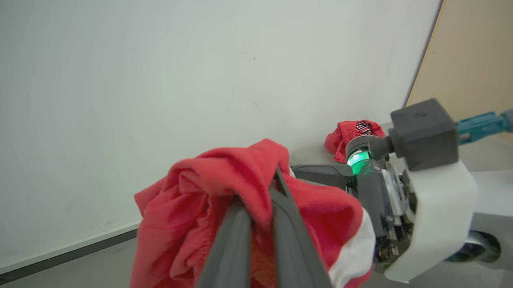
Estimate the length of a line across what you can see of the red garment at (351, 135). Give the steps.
True span ≈ 14.1 cm
Opposite edges: (329, 151), (372, 122)
Span in the image = sqrt((372 - 329)^2 + (151 - 122)^2) = 52 px
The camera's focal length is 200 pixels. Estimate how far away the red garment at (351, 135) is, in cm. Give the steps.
Depth = focal length * true span / span in the image = 200 * 14.1 / 52 = 54.2 cm
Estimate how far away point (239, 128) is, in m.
0.752
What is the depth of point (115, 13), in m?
0.427
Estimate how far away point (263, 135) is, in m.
0.822
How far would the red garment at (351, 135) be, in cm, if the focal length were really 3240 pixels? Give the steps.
Depth = focal length * true span / span in the image = 3240 * 14.1 / 52 = 878.5 cm
